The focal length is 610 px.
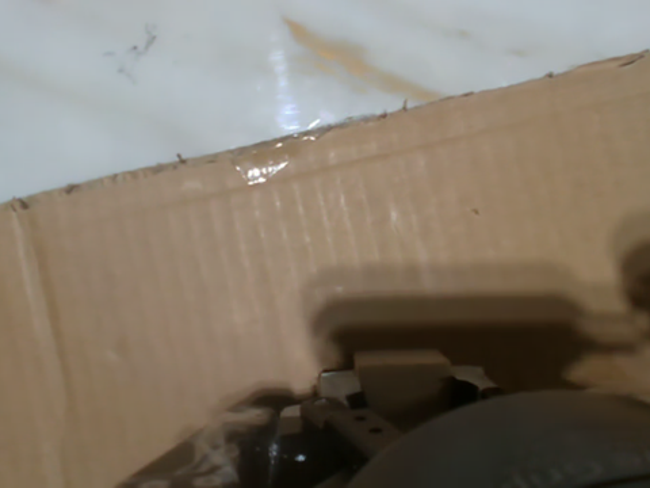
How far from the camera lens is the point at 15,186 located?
224mm

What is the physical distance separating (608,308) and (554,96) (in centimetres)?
7.9

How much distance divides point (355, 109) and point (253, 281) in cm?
7.4

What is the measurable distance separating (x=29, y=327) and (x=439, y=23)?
0.188m

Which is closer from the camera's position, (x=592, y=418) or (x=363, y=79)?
(x=592, y=418)

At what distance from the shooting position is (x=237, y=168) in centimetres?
22.4

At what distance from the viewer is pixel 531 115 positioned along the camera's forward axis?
0.228 m

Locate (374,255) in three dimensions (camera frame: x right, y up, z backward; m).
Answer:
(0.018, -0.004, -0.225)

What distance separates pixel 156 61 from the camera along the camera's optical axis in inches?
8.97

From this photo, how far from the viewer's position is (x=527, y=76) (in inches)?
9.11

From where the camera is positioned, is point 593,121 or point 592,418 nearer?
point 592,418

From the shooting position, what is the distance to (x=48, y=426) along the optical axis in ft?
0.718

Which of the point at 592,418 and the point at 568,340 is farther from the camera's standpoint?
the point at 568,340

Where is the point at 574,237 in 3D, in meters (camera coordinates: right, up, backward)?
(0.090, 0.002, -0.227)

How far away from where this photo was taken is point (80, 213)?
0.727 ft

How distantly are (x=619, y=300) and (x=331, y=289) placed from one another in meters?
0.104

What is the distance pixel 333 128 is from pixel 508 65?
68mm

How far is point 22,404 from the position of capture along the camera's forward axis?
0.716 ft

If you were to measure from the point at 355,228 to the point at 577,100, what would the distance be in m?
0.092

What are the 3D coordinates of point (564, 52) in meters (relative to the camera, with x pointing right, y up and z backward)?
(0.088, 0.070, -0.232)

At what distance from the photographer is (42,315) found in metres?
0.220
